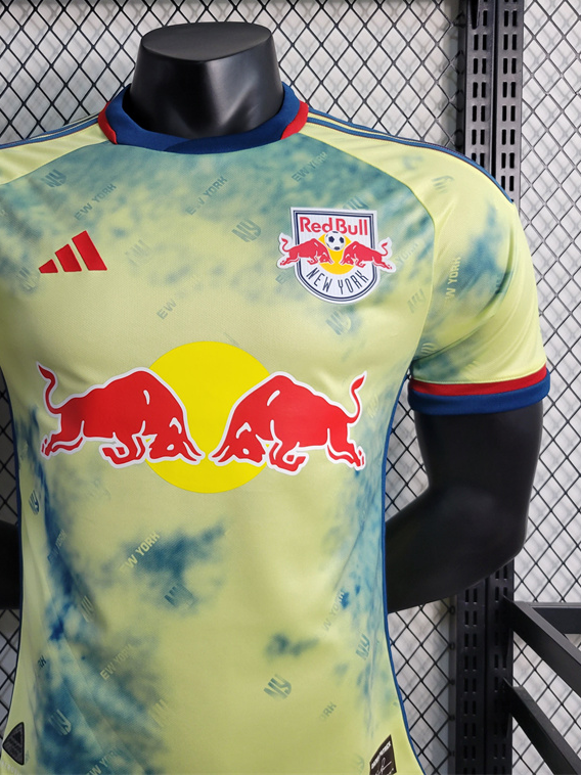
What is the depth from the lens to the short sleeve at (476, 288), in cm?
68.0
